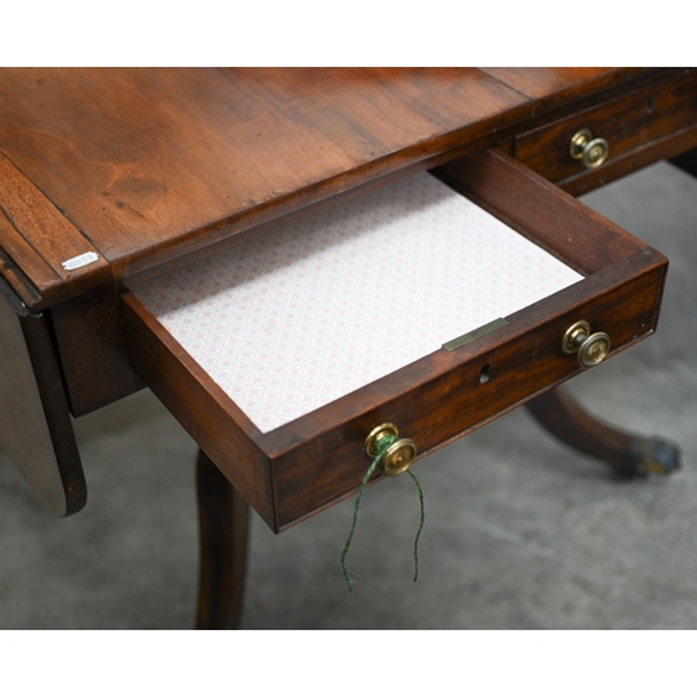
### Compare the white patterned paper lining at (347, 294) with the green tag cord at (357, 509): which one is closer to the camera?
The nearer one is the green tag cord.

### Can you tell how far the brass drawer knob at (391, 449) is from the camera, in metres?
It's about 1.277 metres away.

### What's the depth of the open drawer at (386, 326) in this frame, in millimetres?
The camera is 1411 millimetres from the open drawer at (386, 326).

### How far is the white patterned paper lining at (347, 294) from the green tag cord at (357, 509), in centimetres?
It's about 27.4 centimetres.

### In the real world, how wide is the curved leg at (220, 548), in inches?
About 1.9 inches, judging by the image.

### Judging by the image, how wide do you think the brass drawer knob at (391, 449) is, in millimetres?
It measures about 27 millimetres.

